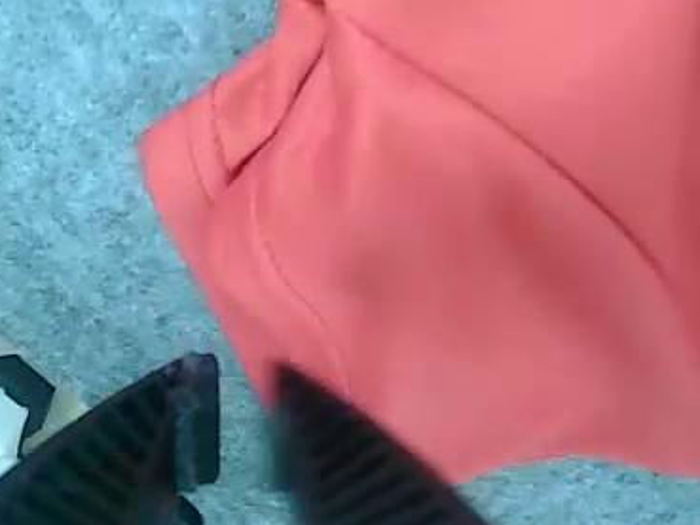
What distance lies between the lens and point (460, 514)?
100 mm

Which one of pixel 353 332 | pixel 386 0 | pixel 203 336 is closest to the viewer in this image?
pixel 386 0

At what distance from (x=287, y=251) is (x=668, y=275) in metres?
0.074

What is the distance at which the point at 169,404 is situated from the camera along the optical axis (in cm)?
11.8

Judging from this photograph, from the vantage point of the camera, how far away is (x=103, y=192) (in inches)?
6.69

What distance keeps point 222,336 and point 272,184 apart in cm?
4.7

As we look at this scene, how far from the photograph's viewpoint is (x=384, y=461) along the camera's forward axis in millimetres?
109

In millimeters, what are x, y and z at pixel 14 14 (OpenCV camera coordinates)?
(-61, -45, 150)

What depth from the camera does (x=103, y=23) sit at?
15.1cm

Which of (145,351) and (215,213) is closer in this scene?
(215,213)

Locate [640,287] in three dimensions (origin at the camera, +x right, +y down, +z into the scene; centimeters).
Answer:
(5.6, 0.5, 17.1)

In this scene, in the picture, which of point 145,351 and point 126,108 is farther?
point 145,351

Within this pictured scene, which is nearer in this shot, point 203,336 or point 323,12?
point 323,12

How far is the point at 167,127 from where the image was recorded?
0.158 meters

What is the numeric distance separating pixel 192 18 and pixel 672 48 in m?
0.083

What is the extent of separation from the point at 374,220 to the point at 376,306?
0.017 meters

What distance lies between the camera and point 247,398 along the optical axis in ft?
0.653

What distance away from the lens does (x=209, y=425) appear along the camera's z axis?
12.3cm

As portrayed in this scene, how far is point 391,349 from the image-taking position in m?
0.169

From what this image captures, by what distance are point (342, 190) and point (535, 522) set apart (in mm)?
110

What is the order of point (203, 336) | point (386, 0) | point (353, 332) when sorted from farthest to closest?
point (203, 336) > point (353, 332) > point (386, 0)

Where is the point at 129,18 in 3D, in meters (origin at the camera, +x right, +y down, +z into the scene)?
(-0.040, -0.044, 0.151)

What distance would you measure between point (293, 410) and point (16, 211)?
0.086 m
